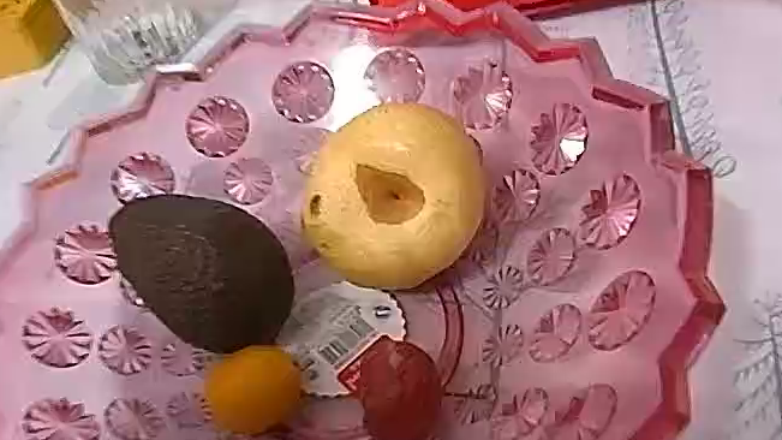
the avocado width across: 5.3 cm
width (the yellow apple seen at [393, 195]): 6.6 cm
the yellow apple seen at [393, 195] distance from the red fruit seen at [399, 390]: 7.4 cm
